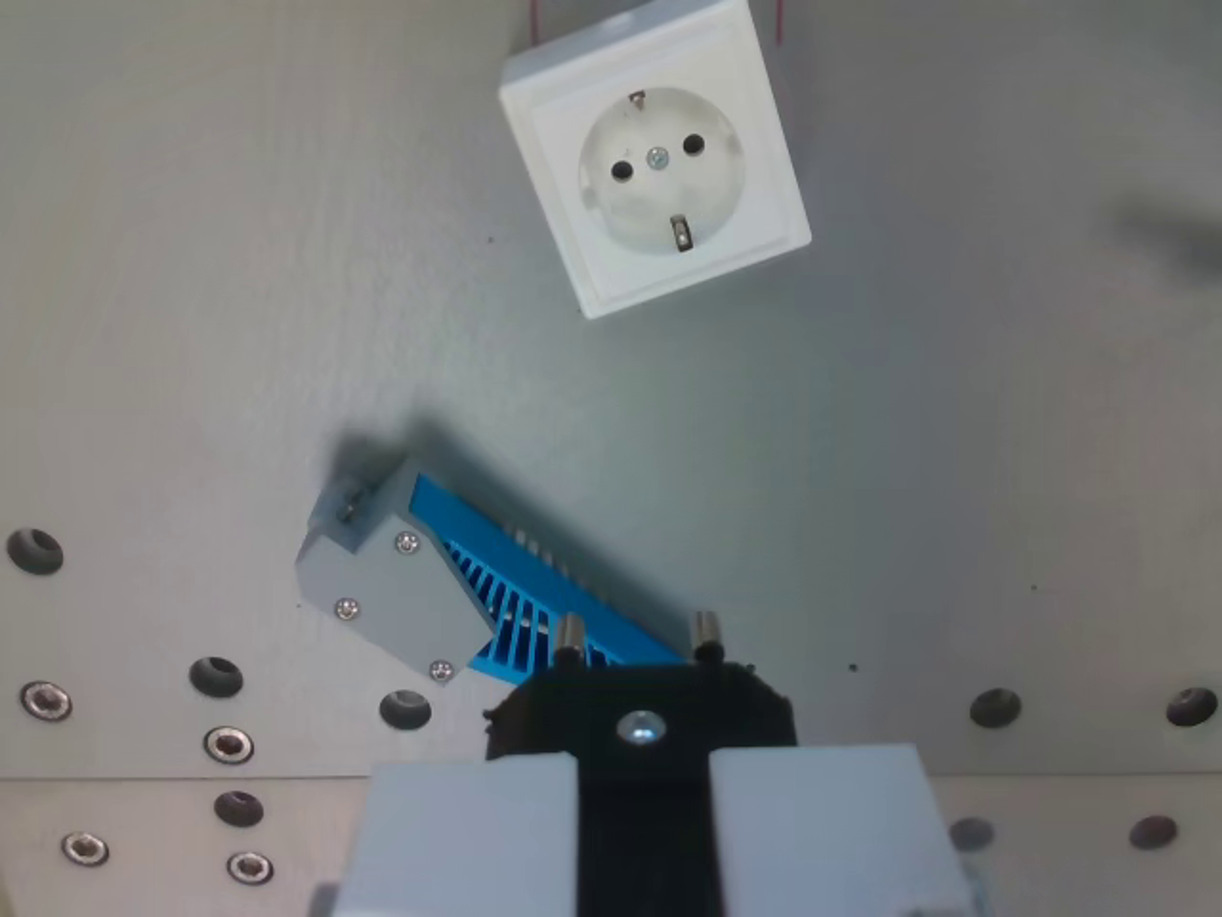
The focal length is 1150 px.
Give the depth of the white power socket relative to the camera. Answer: 29 centimeters.
